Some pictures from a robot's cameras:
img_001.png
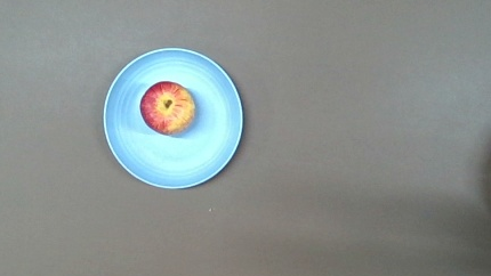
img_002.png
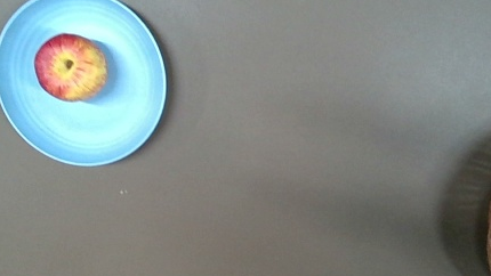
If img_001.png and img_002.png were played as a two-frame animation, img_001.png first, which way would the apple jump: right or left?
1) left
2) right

1

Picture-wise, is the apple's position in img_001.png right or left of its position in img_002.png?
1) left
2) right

2

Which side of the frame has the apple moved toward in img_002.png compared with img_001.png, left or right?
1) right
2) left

2

